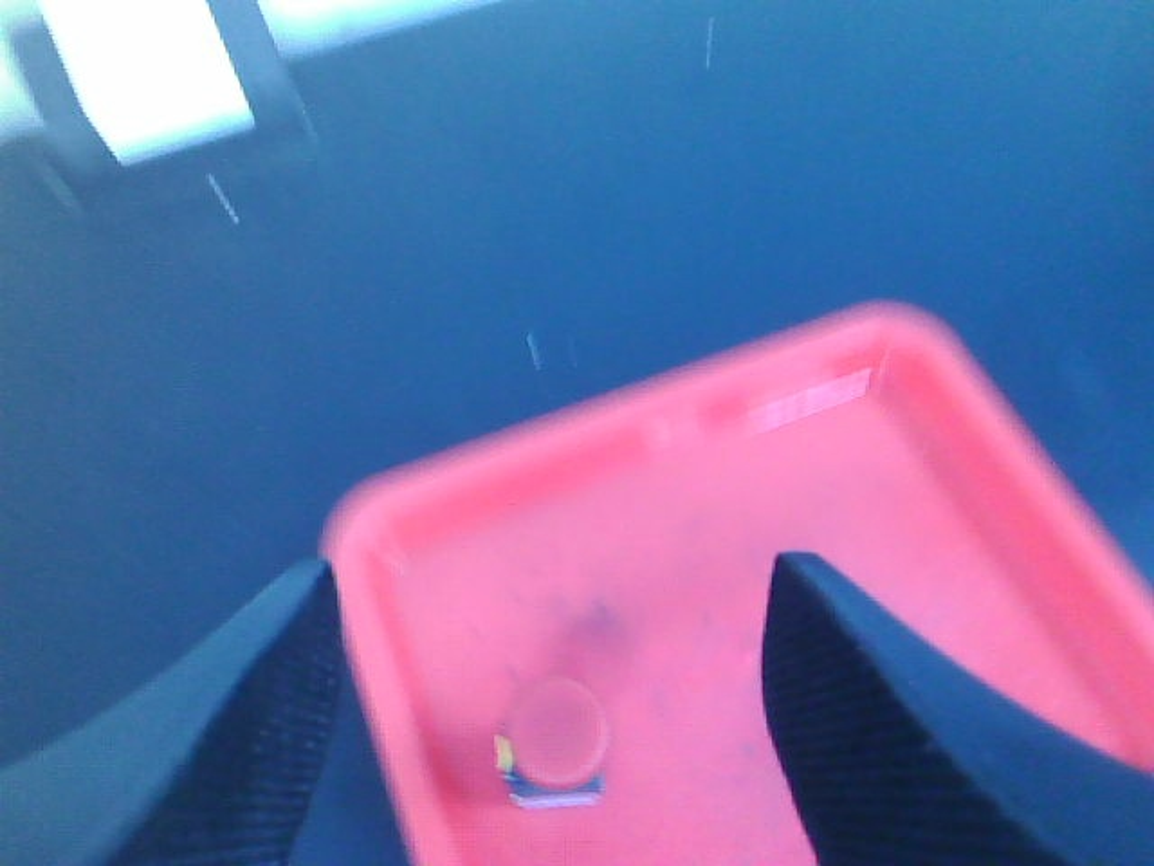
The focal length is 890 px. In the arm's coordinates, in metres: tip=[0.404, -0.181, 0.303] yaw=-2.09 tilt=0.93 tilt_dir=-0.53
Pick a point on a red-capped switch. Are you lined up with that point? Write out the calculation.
Red-capped switch: at (556, 740)
Spot straight below the gripper: (532, 837)
Gap right in the image ≈ 0.008 m
Gap up in the image ≈ 0.025 m
Image right, in the arm's axes = (cos(yaw), sin(yaw)) = (cos(-2.09), sin(-2.09)) = (-0.496, -0.868)
Image up, in the arm's axes = (-sin(yaw), cos(yaw)) = (0.868, -0.496)
Move = gap right × image right + gap up × image up = 0.008 × (-0.496, -0.868) + 0.025 × (0.868, -0.496) = (0.018, -0.019) m
Target = tip + move = (0.404, -0.181) + (0.018, -0.019) = (0.422, -0.200) m
Length of the move = √(0.018² + (-0.019)²) = 0.026 m
Lined up (within 0.02 m)? 0.026 ≥ 0.02, so no
